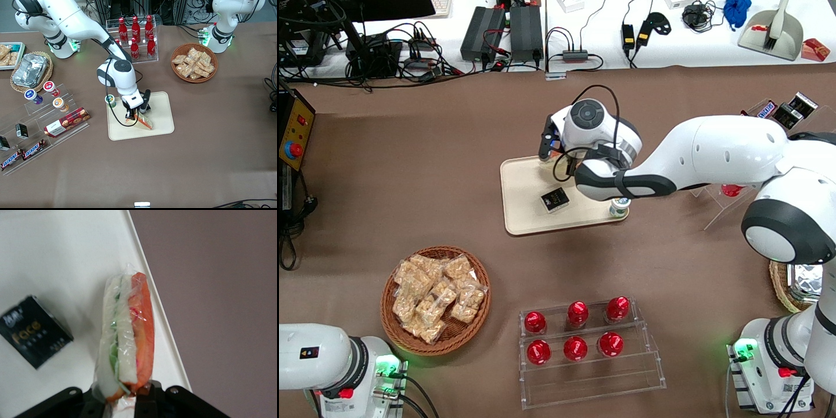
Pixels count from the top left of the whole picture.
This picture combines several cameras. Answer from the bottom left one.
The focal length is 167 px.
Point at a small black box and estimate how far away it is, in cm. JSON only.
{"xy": [36, 331], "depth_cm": 19.3}
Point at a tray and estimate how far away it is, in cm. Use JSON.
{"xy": [65, 258], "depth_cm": 23.0}
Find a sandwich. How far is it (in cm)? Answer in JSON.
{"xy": [127, 340], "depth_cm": 11.2}
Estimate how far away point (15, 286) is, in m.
0.214
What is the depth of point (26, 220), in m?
0.217
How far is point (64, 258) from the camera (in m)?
0.230
